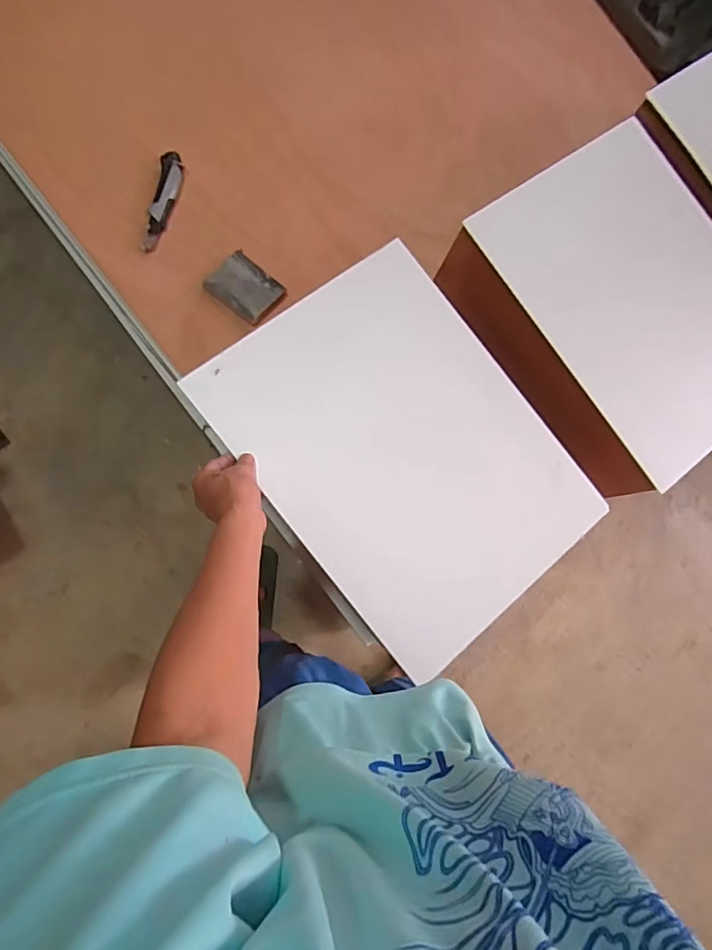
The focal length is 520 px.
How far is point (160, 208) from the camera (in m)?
0.843
